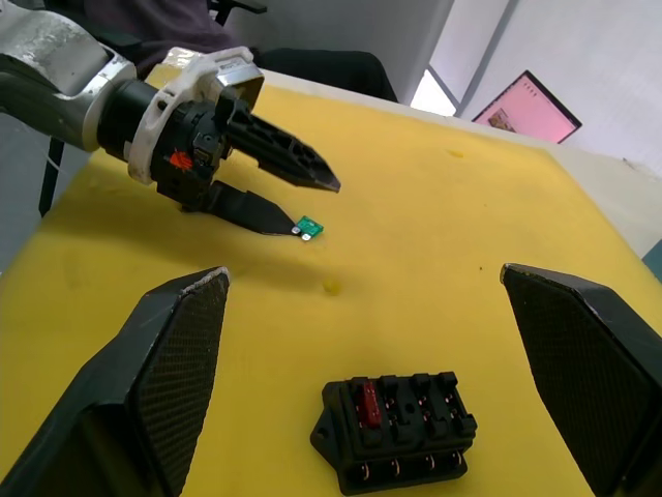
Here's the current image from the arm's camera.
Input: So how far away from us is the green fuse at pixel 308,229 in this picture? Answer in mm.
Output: Maybe 306 millimeters.
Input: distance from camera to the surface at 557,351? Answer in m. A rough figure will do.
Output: I'd estimate 0.08 meters.
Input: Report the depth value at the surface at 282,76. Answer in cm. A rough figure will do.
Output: 53 centimeters from the camera.
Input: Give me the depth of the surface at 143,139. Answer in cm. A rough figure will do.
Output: The depth is 23 centimeters.
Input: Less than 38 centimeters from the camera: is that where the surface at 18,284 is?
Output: yes
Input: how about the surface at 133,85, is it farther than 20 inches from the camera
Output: no
